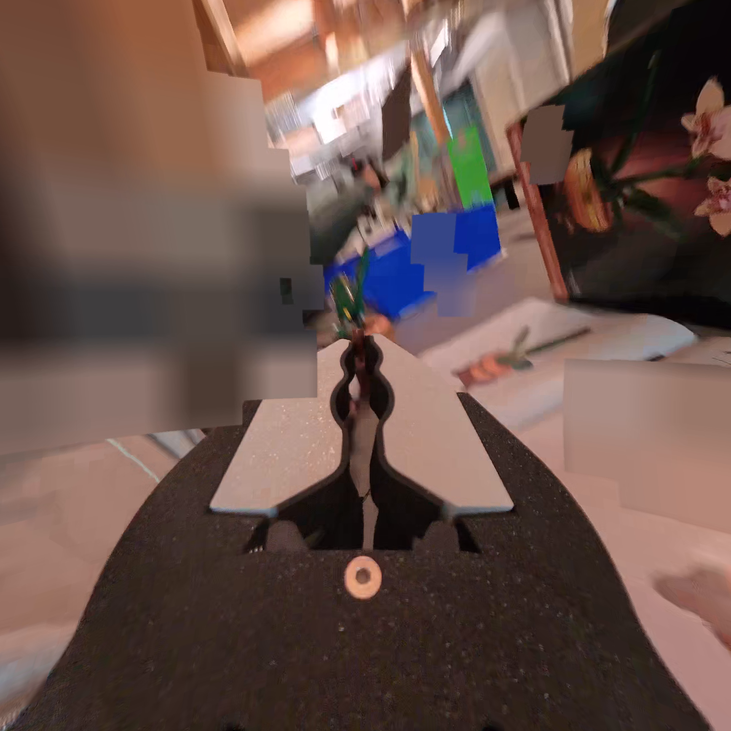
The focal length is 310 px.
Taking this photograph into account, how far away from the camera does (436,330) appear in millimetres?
467

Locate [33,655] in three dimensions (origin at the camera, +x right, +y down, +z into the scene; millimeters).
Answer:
(-164, 143, 151)

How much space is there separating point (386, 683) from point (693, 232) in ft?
0.95

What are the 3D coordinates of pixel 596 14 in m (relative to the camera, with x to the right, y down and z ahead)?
(0.259, -0.394, 0.344)

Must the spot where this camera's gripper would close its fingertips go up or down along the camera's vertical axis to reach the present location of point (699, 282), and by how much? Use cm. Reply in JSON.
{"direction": "up", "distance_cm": 4.7}

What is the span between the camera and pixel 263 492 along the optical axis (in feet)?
0.22

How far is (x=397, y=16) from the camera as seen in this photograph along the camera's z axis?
387.1 cm

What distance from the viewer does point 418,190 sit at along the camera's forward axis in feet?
3.38

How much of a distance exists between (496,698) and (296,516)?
42mm

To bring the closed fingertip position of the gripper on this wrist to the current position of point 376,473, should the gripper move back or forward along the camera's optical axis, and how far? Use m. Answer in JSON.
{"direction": "back", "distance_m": 0.067}

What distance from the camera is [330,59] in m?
3.97

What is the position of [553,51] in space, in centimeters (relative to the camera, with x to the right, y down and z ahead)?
(264.5, -441.6, 430.9)

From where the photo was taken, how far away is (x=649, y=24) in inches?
6.52

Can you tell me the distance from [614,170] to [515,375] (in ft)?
0.55

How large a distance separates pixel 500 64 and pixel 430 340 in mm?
6379

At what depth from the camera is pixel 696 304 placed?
21.9 centimetres

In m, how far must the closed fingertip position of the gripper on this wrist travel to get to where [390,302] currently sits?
0.48

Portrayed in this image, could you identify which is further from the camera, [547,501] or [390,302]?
[390,302]

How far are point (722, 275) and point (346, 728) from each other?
0.973 ft

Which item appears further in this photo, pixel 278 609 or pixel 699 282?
pixel 699 282

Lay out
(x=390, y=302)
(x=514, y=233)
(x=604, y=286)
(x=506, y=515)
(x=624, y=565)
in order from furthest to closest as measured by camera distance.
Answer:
(x=514, y=233) → (x=390, y=302) → (x=604, y=286) → (x=624, y=565) → (x=506, y=515)

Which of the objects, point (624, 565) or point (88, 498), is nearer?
point (624, 565)

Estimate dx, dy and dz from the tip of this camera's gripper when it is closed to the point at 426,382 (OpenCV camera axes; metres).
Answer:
(0.021, 0.016, -0.044)

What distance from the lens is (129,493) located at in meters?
0.23

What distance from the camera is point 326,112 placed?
4.48 m

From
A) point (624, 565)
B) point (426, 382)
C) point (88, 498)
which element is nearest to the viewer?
point (426, 382)

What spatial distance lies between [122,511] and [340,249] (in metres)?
0.55
